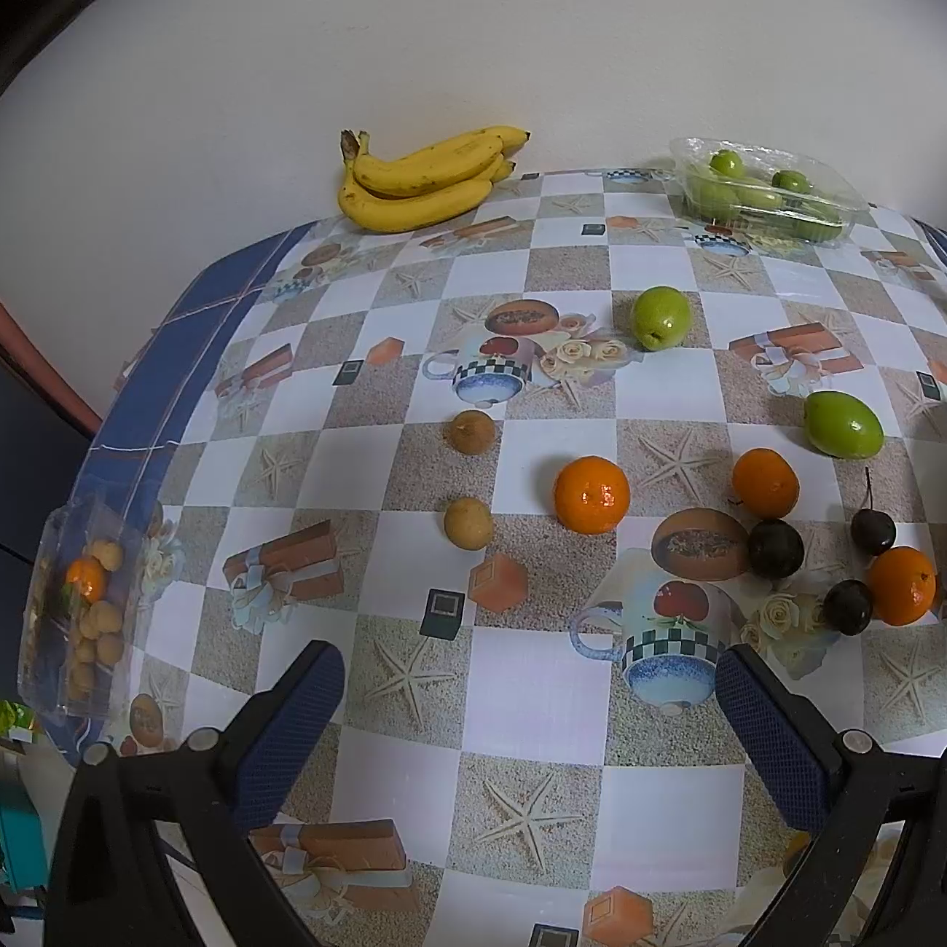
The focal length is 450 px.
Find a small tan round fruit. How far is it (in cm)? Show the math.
Location: (467, 517)
Endpoints: (468, 497), (468, 549)
Span in the image = 549 - 497 = 52 px
Physical span ≈ 2.5 cm
Depth = focal length × physical span / span in the image = 450 × 2.5 / 52 = 21.6 cm
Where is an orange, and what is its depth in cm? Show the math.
Location: (592, 494)
Endpoints: (591, 456), (591, 534)
Span in the image = 534 - 456 = 78 px
Physical span ≈ 3.7 cm
Depth = focal length × physical span / span in the image = 450 × 3.7 / 78 = 21.3 cm
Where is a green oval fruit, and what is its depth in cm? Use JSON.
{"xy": [843, 429], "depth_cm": 19.6}
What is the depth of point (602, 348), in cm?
27.8
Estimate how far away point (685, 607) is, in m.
0.200
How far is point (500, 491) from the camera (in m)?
0.245
